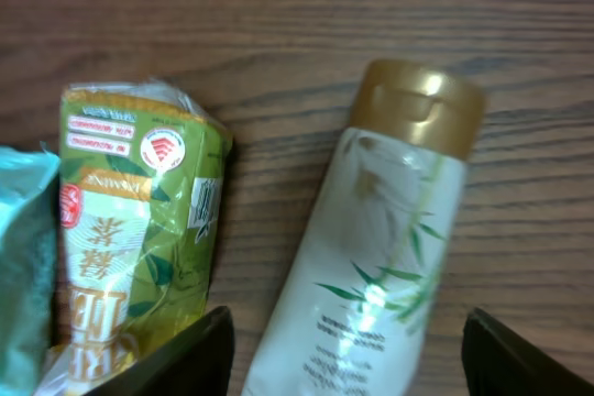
**In gripper-forward terms, how far away is the teal packet seen at [28, 169] from the tips? Tell me briefly.**
The teal packet seen at [28, 169] is 6.8 cm ahead.

**What's the horizontal offset of the teal packet seen at [28, 169] from the tool tip in this view? Tell me briefly.**
It's 13.5 cm to the left.

**Compute the up-down displacement of the teal packet seen at [28, 169] from the gripper's pointing axis in the gripper's frame. Tell me briefly.**
1.9 cm up in the tool frame.

